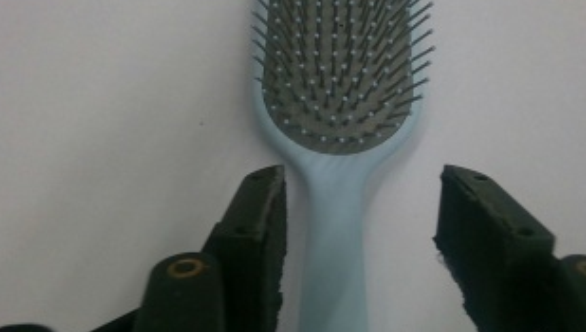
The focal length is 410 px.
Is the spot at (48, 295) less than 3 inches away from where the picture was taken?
no

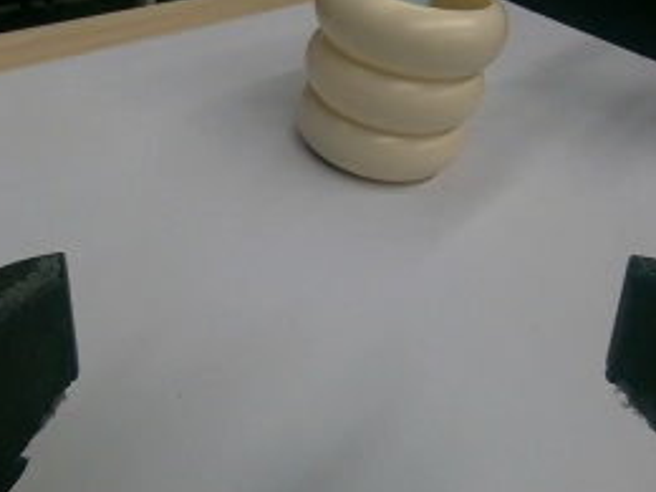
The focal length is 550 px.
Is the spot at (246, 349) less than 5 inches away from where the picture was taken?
no

